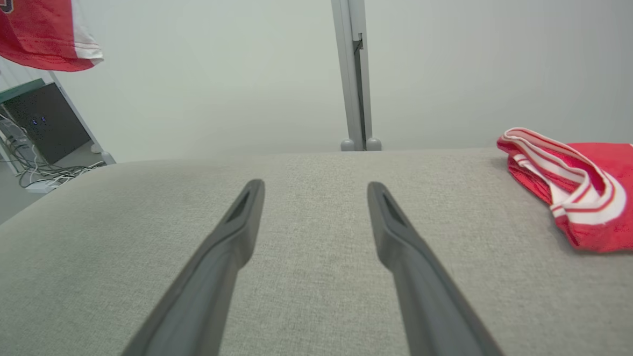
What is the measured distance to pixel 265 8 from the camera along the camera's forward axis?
1.949 ft

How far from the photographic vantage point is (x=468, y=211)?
0.276 metres

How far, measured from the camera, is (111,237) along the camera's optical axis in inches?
13.49

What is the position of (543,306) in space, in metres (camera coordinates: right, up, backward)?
(0.167, -0.094, -0.187)

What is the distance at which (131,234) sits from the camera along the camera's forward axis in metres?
0.338

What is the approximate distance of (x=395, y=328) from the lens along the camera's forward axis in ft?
0.635

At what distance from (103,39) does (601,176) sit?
1.101 m

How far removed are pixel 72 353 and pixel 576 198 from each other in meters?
0.462

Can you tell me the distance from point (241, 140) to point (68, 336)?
0.652 m

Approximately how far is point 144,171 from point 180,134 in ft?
1.342

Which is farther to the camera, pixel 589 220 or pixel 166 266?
pixel 166 266

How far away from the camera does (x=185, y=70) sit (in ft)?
2.421

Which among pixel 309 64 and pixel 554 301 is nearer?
pixel 554 301

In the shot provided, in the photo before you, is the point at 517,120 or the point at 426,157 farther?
the point at 517,120

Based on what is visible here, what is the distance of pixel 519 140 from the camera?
11.89 inches

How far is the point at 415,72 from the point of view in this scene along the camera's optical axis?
59.5 cm

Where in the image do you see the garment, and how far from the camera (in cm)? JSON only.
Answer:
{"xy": [29, 31], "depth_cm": 26.0}

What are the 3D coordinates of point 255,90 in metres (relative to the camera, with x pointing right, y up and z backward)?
(-0.166, 0.240, -0.720)
